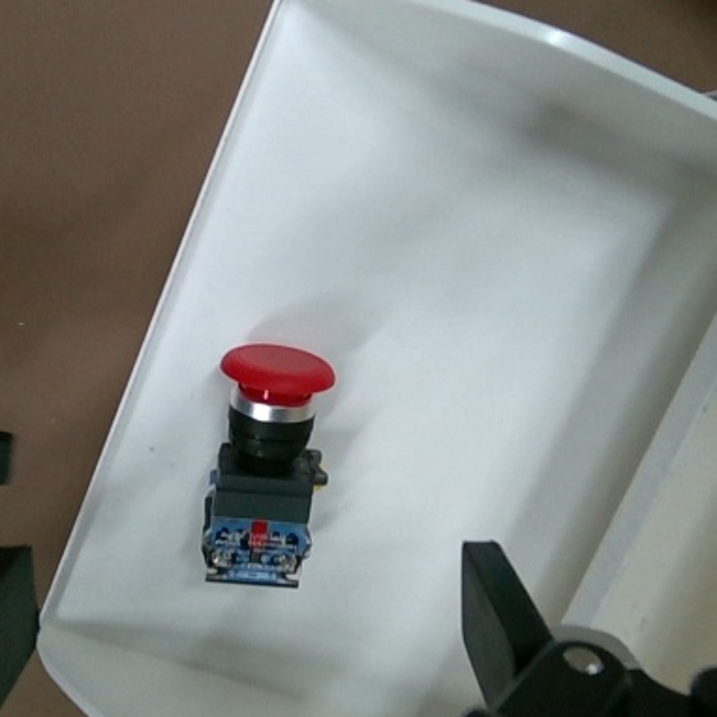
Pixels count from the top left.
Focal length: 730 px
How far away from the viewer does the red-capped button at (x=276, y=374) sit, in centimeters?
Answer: Around 23.6 centimeters.
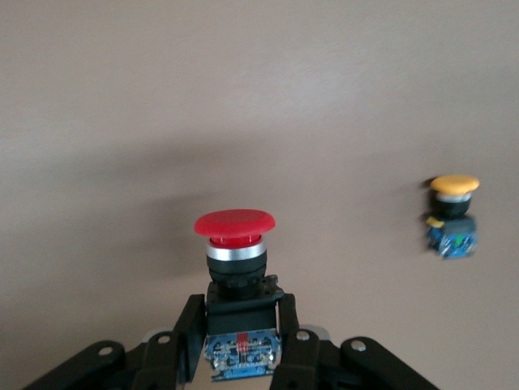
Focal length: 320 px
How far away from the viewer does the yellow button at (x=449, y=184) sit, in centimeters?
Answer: Around 29.5 centimeters.
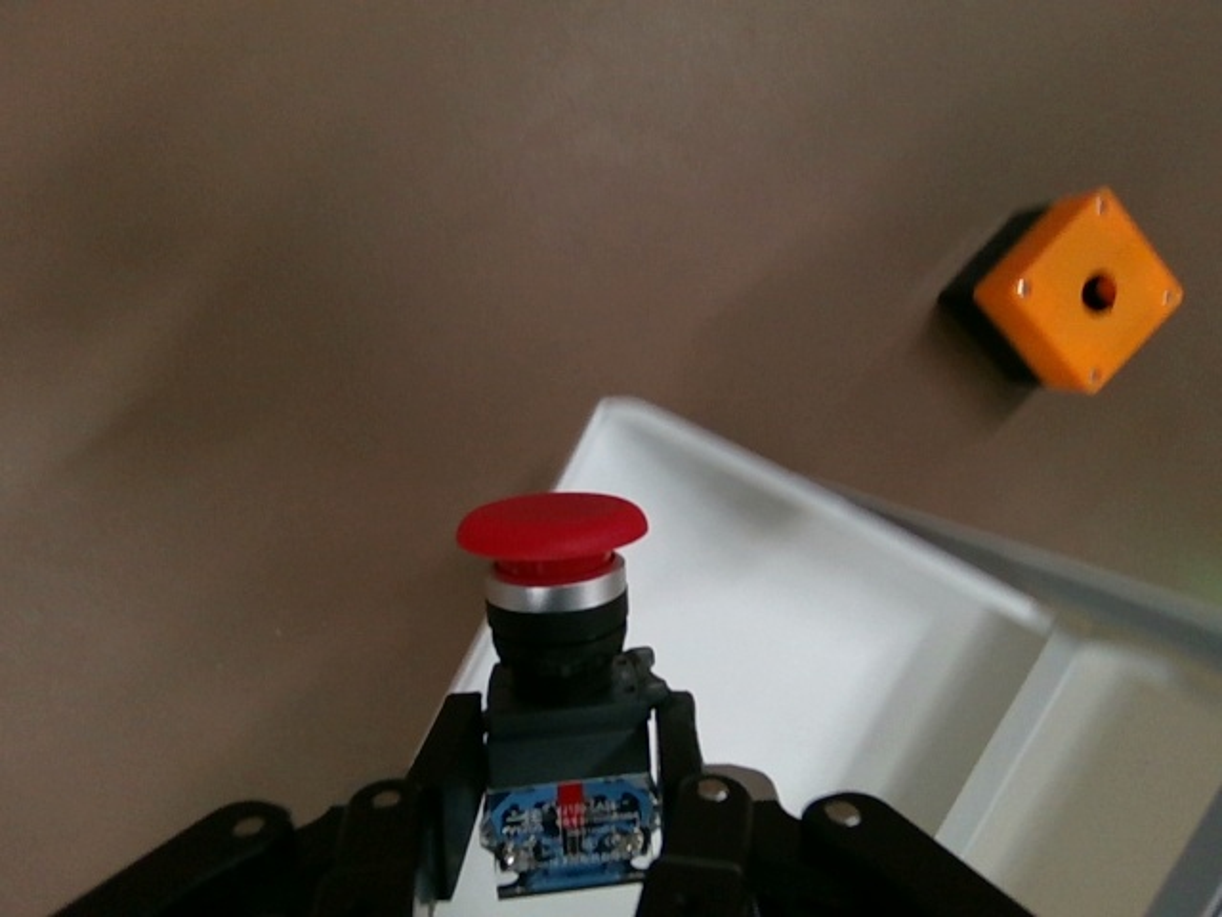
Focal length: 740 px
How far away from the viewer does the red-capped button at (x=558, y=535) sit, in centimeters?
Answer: Around 14.2 centimeters.
